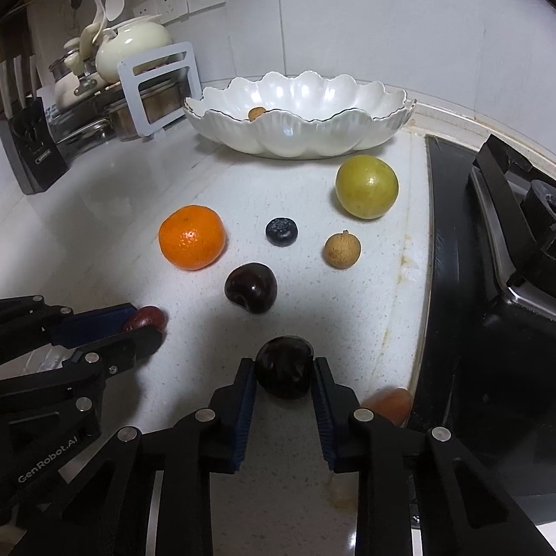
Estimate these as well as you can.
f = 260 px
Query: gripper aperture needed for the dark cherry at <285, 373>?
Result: Best guess: 2.6 cm.
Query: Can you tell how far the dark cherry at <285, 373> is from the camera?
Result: Depth: 10.7 cm.
